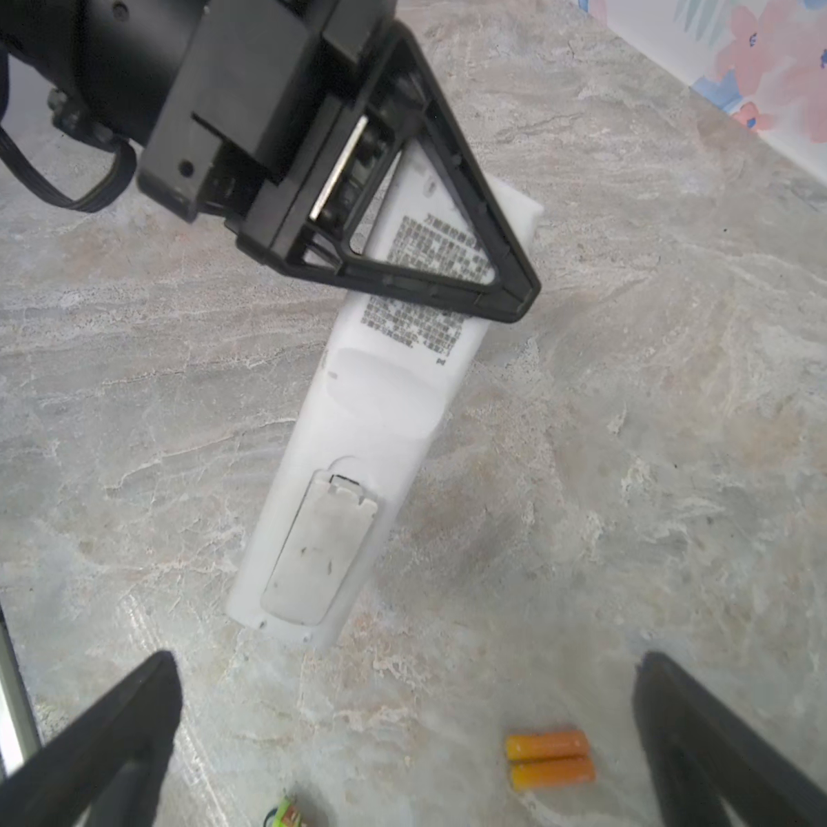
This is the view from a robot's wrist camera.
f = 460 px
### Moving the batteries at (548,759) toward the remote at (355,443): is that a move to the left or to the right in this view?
Left.

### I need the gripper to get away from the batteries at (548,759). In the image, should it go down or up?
Up.

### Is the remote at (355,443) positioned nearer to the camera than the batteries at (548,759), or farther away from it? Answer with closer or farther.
Closer.

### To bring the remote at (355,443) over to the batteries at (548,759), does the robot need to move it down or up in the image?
Down.

